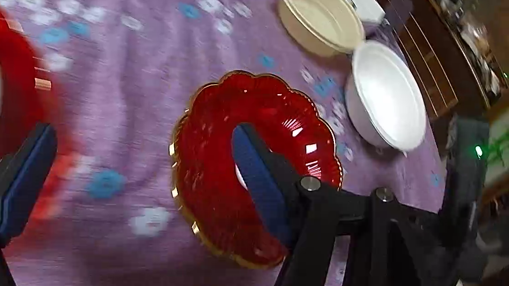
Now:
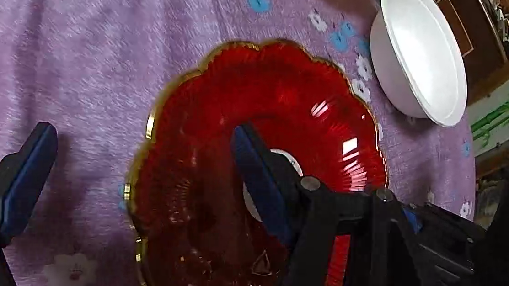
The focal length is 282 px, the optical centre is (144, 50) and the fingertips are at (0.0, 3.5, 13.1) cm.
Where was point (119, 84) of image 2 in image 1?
[182, 105]
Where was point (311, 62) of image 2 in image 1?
[289, 92]
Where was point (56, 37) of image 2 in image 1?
[141, 72]
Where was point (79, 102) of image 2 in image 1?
[157, 113]
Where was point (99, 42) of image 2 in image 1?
[168, 78]
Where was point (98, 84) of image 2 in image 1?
[169, 104]
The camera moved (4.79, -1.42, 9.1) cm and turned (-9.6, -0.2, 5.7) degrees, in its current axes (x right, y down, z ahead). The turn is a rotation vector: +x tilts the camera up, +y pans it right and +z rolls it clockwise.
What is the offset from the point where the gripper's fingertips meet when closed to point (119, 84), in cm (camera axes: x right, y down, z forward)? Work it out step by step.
In image 1: (182, 105)
Lens distortion: small
Corrected for the turn = (182, 105) rotated by (9.6, 0.2, -5.7) degrees = (185, 53)
Shift in x = 185 - 119 = 66 px
Pixels from centre = 185 - 144 = 41 px
Depth = (focal length * move right - pixels from centre * move ahead) / shift = (282 * 4.79 - 41 * 9.1) / 66 = (1350.78 - 373.1) / 66 = 977.68 / 66 = 14.8 cm
Right of the camera = (x - centre x) * depth / focal length = (119 - 144) * 14.8 / 282 = -1.3 cm
Down from the camera = (y - centre y) * depth / focal length = (84 - 50) * 14.8 / 282 = 1.8 cm
Offset = (right, down, depth) - fingertips = (-1.3, 1.8, 14.8) - (0.0, 3.5, 13.1) = (-1.3, -1.7, 1.7) cm
Between the fingers? no
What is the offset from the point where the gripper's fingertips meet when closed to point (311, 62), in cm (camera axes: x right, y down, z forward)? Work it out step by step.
In image 1: (289, 92)
Lens distortion: too large to triangulate
Depth ~ 14.2 cm
Right of the camera ~ 9.6 cm
Down from the camera ~ 0.7 cm
Offset = (right, down, depth) - fingertips = (9.6, 0.7, 14.2) - (0.0, 3.5, 13.1) = (9.6, -2.8, 1.1) cm
Between the fingers? no
